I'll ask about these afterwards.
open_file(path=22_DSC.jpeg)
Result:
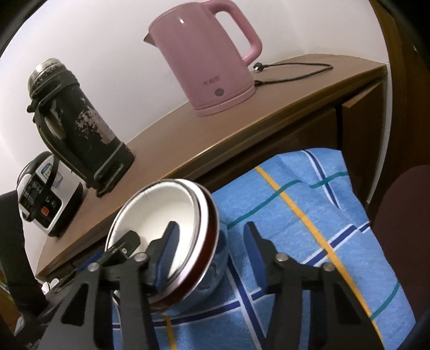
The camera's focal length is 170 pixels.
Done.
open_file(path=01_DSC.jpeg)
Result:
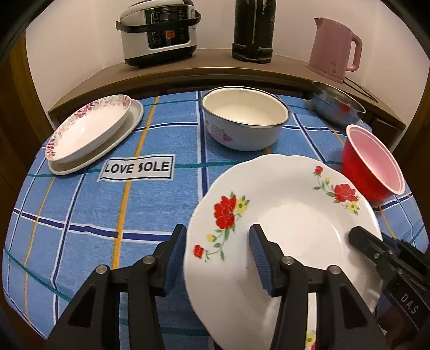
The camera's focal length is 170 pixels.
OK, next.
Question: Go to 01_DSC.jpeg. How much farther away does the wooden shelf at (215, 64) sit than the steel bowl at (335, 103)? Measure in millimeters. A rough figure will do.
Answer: The depth gap between the steel bowl at (335, 103) and the farther wooden shelf at (215, 64) is 92 millimetres.

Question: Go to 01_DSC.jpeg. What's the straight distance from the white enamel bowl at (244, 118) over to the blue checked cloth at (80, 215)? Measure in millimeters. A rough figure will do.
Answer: Taking depth into account, the white enamel bowl at (244, 118) and the blue checked cloth at (80, 215) are 240 millimetres apart.

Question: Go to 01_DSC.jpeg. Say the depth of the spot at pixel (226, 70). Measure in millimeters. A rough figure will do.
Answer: In camera coordinates, the spot at pixel (226, 70) has a depth of 283 millimetres.

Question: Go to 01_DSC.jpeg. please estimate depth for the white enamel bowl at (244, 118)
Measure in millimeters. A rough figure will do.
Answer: The white enamel bowl at (244, 118) lies at roughly 217 millimetres from the camera.

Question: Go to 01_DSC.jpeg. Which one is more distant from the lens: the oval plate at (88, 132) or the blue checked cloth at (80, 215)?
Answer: Between the oval plate at (88, 132) and the blue checked cloth at (80, 215), the one lying at greater depth is the oval plate.

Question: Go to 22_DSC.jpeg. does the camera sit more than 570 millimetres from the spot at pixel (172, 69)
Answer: no

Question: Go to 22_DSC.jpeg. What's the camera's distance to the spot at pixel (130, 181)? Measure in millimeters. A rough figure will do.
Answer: The spot at pixel (130, 181) lies at roughly 262 millimetres from the camera.

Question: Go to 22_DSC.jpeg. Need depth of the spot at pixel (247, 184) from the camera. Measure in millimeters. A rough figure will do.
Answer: The distance between the lens and the spot at pixel (247, 184) is 195 millimetres.

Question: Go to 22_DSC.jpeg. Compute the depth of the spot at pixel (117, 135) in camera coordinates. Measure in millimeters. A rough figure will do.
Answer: In camera coordinates, the spot at pixel (117, 135) has a depth of 519 millimetres.

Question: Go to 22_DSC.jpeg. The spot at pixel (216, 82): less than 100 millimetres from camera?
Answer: no

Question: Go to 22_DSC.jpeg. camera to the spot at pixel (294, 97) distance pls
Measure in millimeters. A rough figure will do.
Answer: The distance between the lens and the spot at pixel (294, 97) is 202 millimetres.

